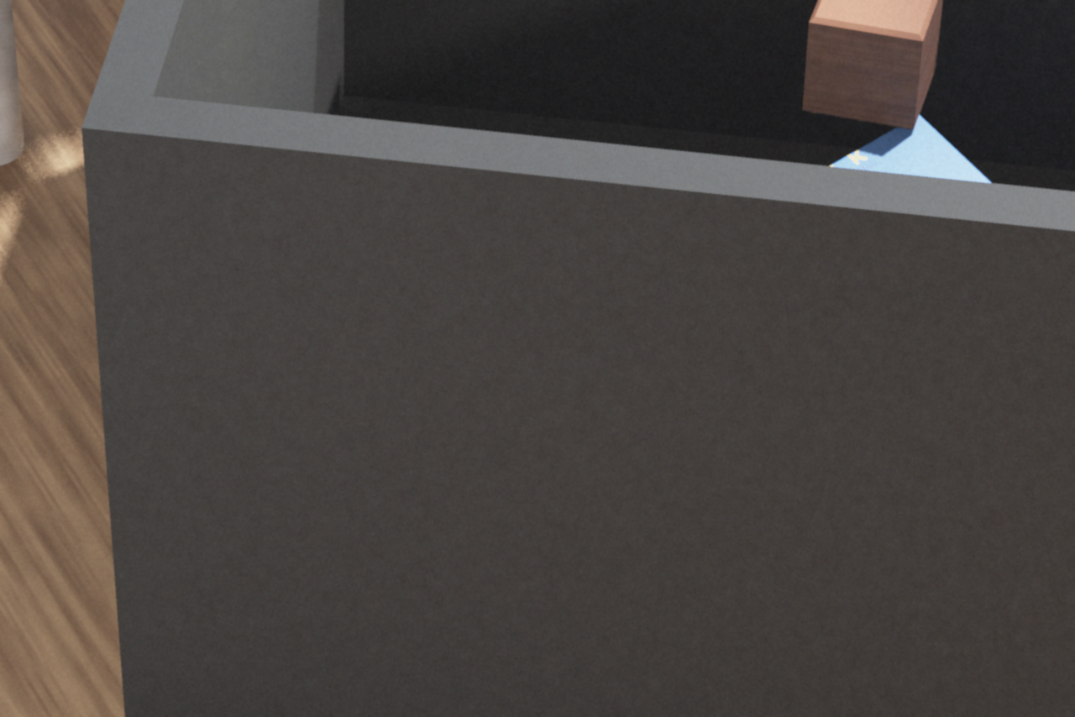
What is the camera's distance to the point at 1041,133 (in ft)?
3.576

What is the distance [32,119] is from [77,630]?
22.8 centimetres

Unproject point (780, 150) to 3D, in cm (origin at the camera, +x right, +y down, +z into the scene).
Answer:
(8.0, -6.8, 110.1)

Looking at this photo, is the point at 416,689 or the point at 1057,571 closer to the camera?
the point at 1057,571

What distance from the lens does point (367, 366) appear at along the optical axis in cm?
79.8

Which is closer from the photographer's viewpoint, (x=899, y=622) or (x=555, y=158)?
(x=555, y=158)

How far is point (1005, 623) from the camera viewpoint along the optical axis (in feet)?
2.734

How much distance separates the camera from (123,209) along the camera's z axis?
77.3cm

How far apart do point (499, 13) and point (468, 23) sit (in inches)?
0.45

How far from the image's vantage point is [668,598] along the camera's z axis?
2.760 ft

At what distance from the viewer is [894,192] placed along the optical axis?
0.752 metres

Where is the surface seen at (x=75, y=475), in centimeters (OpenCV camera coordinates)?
(-13.6, 3.5, 98.5)

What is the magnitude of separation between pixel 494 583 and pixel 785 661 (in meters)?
0.077

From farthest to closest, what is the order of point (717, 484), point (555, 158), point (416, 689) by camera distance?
1. point (416, 689)
2. point (717, 484)
3. point (555, 158)

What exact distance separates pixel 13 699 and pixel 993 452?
0.292m

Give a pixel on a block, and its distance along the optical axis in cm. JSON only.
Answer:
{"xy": [872, 59], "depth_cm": 98.4}

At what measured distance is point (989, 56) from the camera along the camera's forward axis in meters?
1.071

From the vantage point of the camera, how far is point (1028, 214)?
748mm
